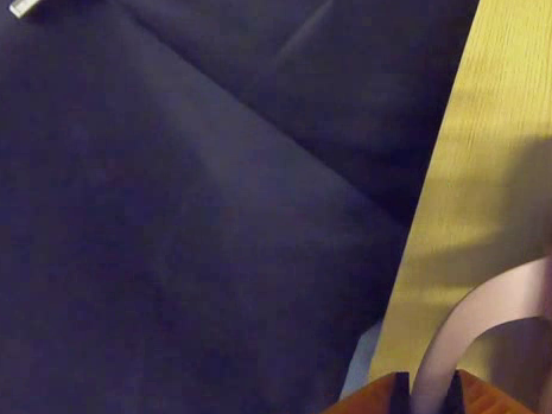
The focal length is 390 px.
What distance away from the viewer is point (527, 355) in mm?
136

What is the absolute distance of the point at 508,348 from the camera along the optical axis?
0.465ft

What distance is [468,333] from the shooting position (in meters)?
0.122

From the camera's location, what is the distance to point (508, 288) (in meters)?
0.122

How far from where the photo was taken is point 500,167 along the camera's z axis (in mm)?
186

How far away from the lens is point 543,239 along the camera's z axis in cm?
16.0

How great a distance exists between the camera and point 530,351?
0.136 meters

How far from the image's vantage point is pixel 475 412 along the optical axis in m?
0.091
